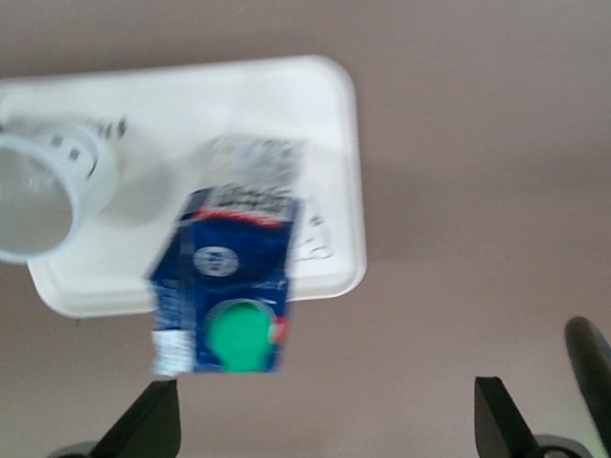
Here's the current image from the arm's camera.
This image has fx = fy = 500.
Operator: fingertips to the cup, forward component along the tool axis only? Roughly is fine.
Robot: ~10 inches.
Operator: What would it take, sideways and vertically, for the arm to point at the cup? Roughly is fine.
Robot: 11 inches left, then 2 inches up.
